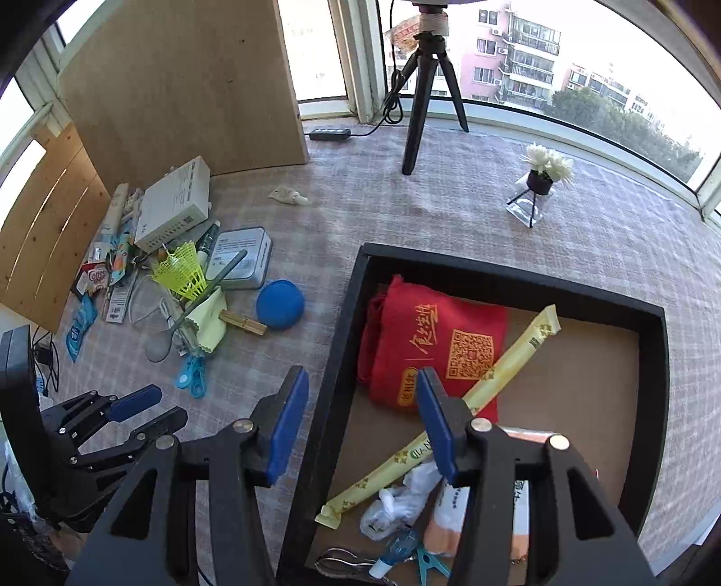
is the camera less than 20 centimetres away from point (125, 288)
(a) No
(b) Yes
a
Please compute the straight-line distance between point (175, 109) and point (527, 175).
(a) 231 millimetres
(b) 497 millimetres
b
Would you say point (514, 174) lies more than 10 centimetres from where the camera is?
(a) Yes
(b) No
a
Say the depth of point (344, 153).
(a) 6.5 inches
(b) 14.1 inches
b
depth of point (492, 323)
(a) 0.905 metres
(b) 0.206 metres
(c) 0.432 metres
b
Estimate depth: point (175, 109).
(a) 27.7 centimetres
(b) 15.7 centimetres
a
